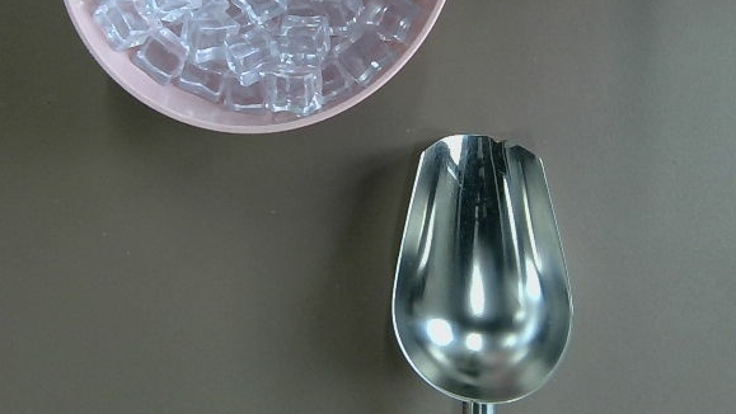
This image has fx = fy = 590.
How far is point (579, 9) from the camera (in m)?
0.362
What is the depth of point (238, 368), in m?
0.374
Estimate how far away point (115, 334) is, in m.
0.381
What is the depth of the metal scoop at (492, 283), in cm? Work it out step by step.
Actual size ≈ 9.6 cm
Endpoints: (394, 283), (567, 283)
Size in pixels = 567 - 394 = 173 px
Distance = focal length × actual size / size in pixels = 590 × 9.6 / 173 = 32.7 cm
